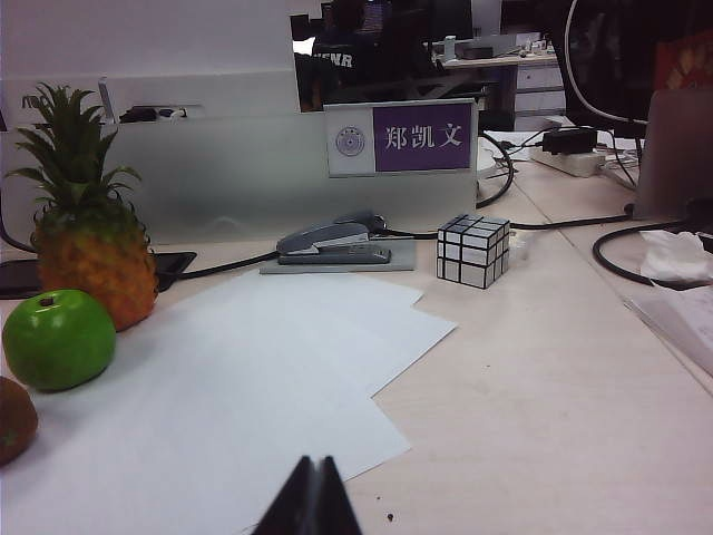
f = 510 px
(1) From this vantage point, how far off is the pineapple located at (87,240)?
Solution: 17.4 inches
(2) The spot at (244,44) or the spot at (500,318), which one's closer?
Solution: the spot at (500,318)
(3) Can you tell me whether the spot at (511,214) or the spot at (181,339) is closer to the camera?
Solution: the spot at (181,339)
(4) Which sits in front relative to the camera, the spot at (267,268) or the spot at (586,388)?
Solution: the spot at (586,388)
